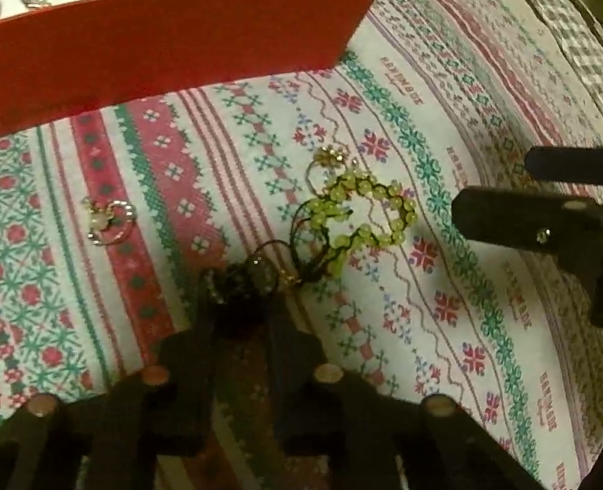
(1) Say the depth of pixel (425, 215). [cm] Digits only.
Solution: 17.4
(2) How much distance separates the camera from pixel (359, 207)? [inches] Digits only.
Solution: 6.3
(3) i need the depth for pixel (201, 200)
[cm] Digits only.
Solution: 13.3
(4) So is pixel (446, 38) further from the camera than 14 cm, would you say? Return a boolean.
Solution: True
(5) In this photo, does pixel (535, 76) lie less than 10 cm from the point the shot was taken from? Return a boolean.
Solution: False
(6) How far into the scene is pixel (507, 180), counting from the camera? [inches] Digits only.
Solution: 8.3
